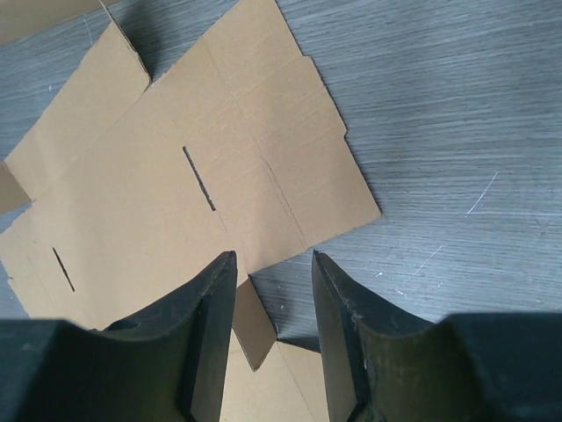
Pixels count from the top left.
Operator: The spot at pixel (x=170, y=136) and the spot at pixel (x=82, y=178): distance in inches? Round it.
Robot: 5 in.
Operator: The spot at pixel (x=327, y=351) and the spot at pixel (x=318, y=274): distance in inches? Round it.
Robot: 1 in.
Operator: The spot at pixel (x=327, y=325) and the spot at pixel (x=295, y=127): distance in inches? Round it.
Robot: 7 in.
